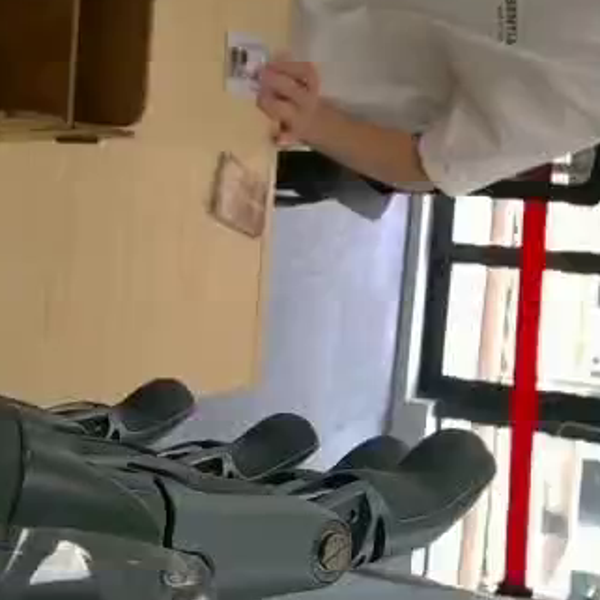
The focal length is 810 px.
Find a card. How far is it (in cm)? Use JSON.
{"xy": [245, 49], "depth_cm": 71.7}
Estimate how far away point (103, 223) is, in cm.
55.4
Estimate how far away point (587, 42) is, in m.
0.985
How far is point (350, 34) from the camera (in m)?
1.080
